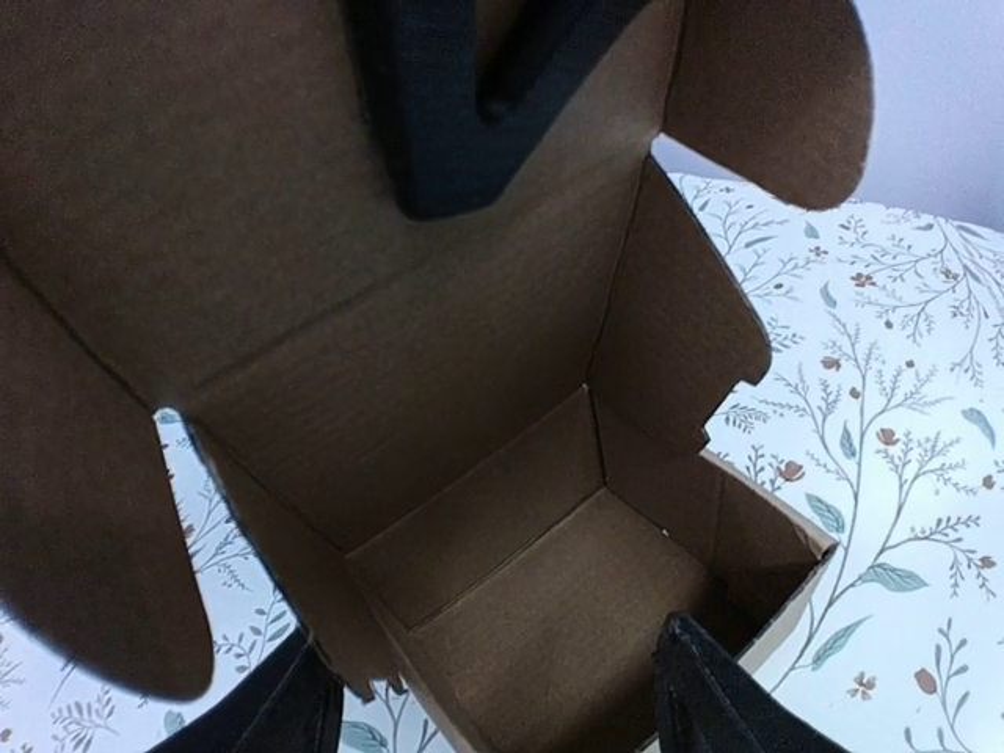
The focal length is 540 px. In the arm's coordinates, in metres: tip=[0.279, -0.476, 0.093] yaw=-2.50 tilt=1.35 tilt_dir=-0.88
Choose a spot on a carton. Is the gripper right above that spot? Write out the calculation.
Carton: at (447, 414)
Spot straight below the gripper: (552, 737)
Offset right in the picture ≈ -0.008 m
Offset up in the picture ≈ 0.046 m
Picture right, in the arm's axes = (cos(yaw), sin(yaw)) = (cos(-2.50), sin(-2.50)) = (-0.801, -0.598)
Picture up, in the arm's axes = (-sin(yaw), cos(yaw)) = (0.598, -0.801)
Move = offset right · picture right + offset up · picture up = -0.008 · (-0.801, -0.598) + 0.046 · (0.598, -0.801) = (0.034, -0.032) m
Goal = tip + move = (0.279, -0.476) + (0.034, -0.032) = (0.313, -0.508) m
Length of the move = √(0.034² + (-0.032)²) = 0.047 m
Lined up (within 0.02 m)? 0.047 ≥ 0.02, so no
